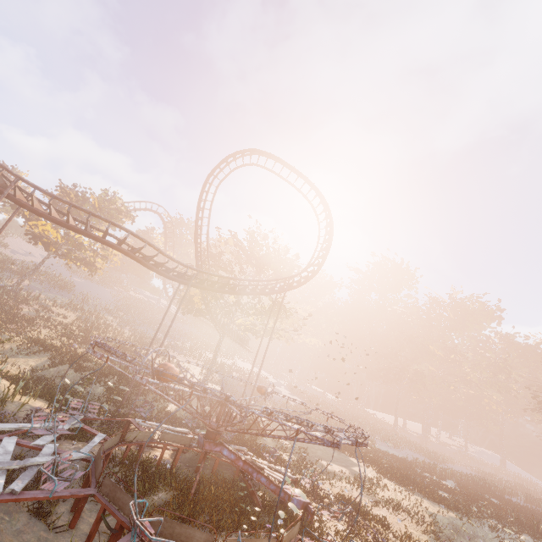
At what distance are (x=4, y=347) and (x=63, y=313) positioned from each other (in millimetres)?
14237

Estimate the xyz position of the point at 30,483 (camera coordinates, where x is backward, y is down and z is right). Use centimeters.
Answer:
(-814, 637, -724)

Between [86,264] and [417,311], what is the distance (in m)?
67.9

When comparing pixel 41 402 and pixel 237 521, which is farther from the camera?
pixel 41 402

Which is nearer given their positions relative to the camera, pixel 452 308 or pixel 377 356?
pixel 377 356

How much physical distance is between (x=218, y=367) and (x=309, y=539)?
31663 millimetres

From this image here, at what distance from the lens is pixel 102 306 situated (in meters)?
41.0

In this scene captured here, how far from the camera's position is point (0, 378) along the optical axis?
513 inches

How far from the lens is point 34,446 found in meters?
7.91

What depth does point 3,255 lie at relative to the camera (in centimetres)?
4059

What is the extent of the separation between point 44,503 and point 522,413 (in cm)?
9002

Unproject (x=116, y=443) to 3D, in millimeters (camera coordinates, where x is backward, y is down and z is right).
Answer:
(-9820, 6245, -5601)

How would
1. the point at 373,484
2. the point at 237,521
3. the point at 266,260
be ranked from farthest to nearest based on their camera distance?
the point at 266,260 → the point at 373,484 → the point at 237,521

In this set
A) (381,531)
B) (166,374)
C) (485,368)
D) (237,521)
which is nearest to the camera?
(166,374)

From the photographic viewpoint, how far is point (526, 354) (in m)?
65.1

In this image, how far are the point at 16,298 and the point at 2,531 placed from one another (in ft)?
102

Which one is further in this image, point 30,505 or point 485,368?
point 485,368

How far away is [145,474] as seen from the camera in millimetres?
9844

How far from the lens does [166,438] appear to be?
1177 cm

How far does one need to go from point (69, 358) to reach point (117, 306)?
1230 inches

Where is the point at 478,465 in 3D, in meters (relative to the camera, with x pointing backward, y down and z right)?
(-61.16, 43.86, 46.73)

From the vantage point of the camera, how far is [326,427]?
6207 millimetres

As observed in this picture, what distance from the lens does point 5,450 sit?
23.5 feet
